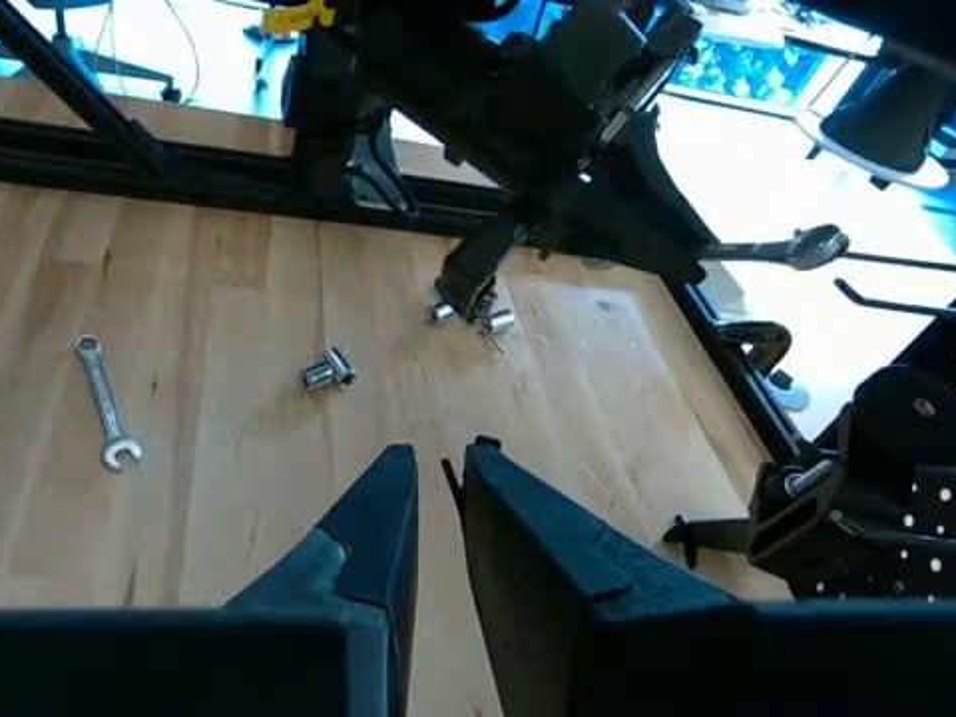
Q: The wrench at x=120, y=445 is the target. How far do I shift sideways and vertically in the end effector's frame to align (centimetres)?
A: 17.0 cm left, 12.9 cm down.
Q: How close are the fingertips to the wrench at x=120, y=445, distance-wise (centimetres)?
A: Approximately 32.9 cm.
